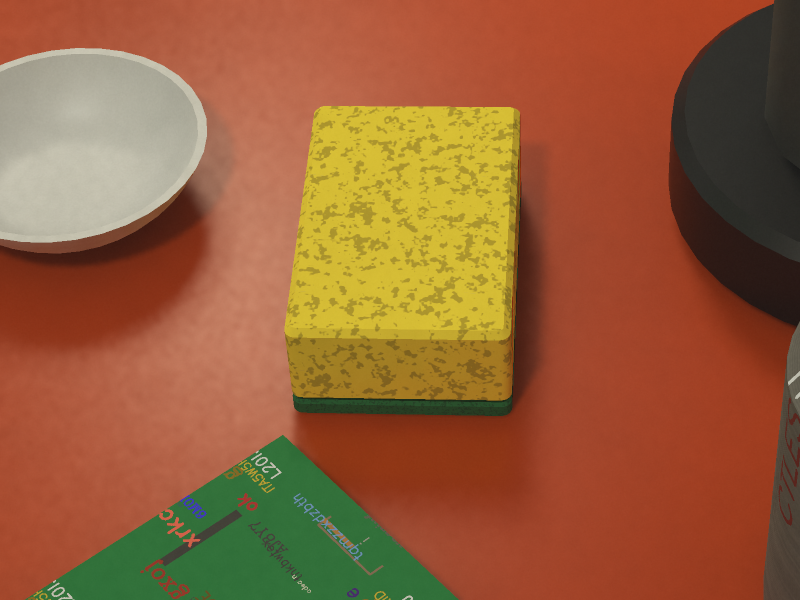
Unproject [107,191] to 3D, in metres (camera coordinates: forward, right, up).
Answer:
(0.753, -0.097, 0.036)

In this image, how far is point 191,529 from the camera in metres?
0.642

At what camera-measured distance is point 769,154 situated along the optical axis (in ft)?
2.308

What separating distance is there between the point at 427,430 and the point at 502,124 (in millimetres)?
105

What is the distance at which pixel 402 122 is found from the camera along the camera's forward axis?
721 millimetres

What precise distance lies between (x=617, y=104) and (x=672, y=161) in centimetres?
5.9

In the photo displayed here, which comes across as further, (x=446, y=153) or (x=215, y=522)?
(x=446, y=153)

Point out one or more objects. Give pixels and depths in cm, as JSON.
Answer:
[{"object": "bowl", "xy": [91, 147], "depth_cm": 76.8}]

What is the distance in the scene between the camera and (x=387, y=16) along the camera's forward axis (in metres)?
0.815

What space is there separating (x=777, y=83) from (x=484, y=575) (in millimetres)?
178

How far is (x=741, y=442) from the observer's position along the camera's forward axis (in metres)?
0.669

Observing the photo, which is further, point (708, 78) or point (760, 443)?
point (708, 78)

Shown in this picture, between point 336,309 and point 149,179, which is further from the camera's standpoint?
point 149,179

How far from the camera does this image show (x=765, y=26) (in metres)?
0.746

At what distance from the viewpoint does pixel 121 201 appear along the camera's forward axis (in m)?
0.749

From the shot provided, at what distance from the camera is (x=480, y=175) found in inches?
27.63

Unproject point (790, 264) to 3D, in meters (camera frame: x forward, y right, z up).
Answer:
(0.679, 0.116, 0.011)

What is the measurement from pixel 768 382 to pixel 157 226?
20.5 centimetres
